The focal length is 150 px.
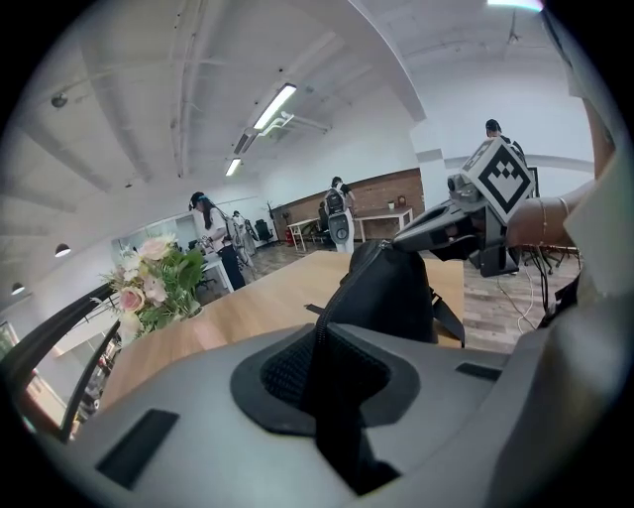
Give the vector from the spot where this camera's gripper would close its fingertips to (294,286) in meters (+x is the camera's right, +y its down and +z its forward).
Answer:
(-0.097, 0.079, 0.469)

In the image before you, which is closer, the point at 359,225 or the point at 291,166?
the point at 359,225

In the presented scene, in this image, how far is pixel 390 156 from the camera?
232.9cm

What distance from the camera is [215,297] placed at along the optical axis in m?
2.38

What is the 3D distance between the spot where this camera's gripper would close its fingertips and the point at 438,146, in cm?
285.2

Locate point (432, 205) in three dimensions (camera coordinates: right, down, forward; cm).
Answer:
(194.1, -79.4, 210.1)

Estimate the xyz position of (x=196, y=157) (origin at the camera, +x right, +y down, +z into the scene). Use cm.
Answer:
(-356.2, -282.8, 325.0)

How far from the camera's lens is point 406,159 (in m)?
2.18

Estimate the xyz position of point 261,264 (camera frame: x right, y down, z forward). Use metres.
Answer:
(-1.472, 0.302, 3.767)

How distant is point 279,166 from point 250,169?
59.58 inches

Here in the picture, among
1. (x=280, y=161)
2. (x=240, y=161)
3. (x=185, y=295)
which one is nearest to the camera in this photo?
(x=185, y=295)

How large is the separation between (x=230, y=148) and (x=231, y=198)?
182.4 centimetres

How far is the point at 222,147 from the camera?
328.7 centimetres

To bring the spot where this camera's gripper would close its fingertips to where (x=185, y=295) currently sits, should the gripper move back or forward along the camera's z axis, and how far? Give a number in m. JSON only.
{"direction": "forward", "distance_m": 0.111}

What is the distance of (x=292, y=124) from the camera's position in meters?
2.42

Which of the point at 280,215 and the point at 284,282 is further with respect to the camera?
the point at 280,215

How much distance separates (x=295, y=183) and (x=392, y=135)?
9.142 ft

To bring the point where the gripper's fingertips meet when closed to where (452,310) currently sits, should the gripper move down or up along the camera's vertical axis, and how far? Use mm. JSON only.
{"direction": "down", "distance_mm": 82}

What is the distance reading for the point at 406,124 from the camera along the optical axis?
1.88 meters

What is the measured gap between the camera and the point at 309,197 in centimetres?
398.5

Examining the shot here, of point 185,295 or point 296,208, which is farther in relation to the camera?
point 296,208

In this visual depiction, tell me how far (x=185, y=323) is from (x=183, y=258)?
0.41 meters

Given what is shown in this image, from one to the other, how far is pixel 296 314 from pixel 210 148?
5.04 metres

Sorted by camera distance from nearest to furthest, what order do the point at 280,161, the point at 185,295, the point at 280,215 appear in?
the point at 185,295 < the point at 280,161 < the point at 280,215

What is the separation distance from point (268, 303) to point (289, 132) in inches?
161.71

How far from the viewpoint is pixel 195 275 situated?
26.8 cm

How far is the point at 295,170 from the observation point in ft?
12.72
